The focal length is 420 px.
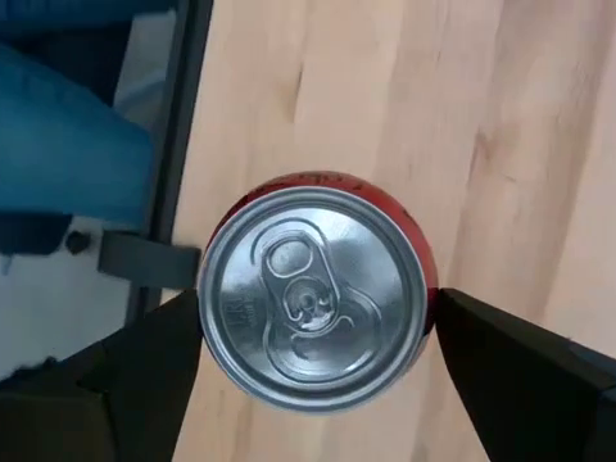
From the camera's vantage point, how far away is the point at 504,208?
0.672 feet

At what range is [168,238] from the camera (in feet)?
0.74

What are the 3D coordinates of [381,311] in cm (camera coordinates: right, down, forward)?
(1.7, 1.8, 9.7)

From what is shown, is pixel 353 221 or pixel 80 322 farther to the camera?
pixel 80 322

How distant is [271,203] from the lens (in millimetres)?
97

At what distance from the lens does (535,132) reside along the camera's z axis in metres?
0.20

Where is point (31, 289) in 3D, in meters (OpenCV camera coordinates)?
(-0.660, 0.139, 0.956)

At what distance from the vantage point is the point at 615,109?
0.652ft

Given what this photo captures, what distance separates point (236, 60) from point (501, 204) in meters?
0.15

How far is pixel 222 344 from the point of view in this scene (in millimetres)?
96

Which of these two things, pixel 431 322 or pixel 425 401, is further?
pixel 425 401

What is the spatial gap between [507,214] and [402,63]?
0.09 m

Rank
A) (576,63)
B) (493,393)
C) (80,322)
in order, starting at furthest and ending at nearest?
1. (80,322)
2. (576,63)
3. (493,393)

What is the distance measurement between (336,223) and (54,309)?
1.06 metres

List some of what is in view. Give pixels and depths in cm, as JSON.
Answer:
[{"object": "red can", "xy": [315, 298], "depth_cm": 9.6}]

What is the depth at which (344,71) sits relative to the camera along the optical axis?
21.4 cm

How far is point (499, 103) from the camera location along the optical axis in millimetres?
205
